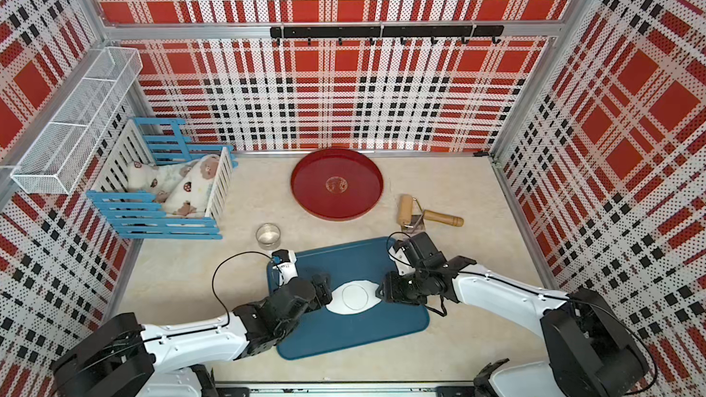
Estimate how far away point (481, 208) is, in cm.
108.8
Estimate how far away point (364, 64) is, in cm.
102.8
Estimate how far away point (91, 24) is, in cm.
87.9
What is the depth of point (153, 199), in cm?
106.1
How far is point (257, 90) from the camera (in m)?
1.097
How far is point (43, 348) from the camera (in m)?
0.727
